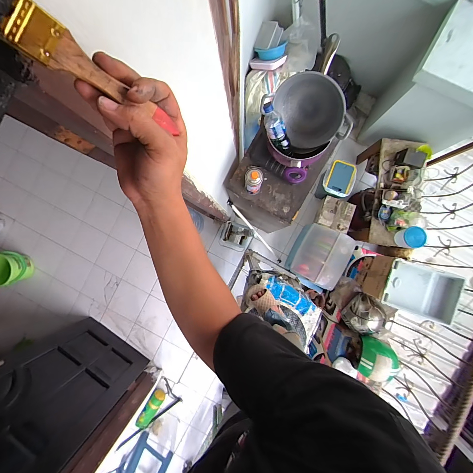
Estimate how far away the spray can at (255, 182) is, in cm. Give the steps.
Endpoints: (253, 167), (253, 194)
Actual span ≈ 10.9 cm
Apparent span = 194 − 167 = 27 px
Focal length ≈ 240 px
Distance from the camera = focal length × actual span ÷ apparent span = 240 × 10.9 ÷ 27 = 96.9 cm
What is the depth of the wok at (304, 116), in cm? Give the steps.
Endpoints: (293, 74), (327, 143)
Actual span ≈ 26.6 cm
Apparent span = √((327 − 293)² + (143 − 74)²) = 77 px
Distance from the camera = focal length × actual span ÷ apparent span = 240 × 26.6 ÷ 77 = 82.9 cm
